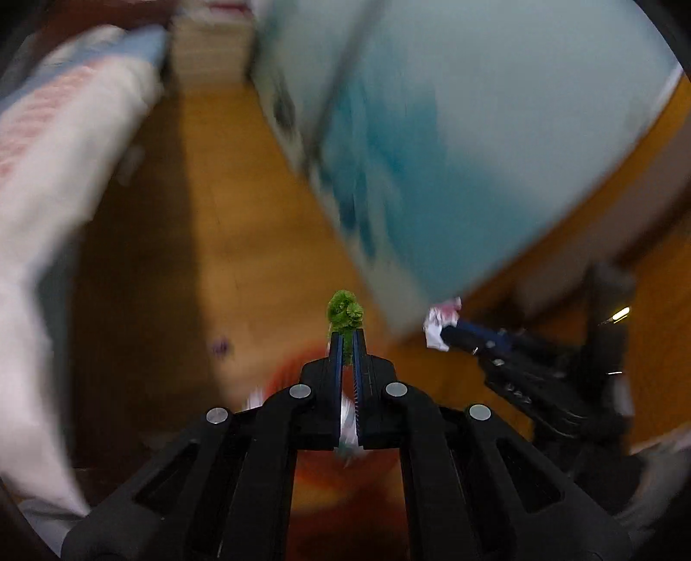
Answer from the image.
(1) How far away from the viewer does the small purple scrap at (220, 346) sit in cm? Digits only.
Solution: 63.3
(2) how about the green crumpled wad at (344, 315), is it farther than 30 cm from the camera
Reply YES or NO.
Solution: NO
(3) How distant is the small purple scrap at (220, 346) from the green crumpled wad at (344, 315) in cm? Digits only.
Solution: 60.6
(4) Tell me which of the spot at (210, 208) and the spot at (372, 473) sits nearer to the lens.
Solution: spot at (372, 473)
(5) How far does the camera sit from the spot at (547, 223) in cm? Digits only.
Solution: 36.9
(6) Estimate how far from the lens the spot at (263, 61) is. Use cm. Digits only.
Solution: 116.9
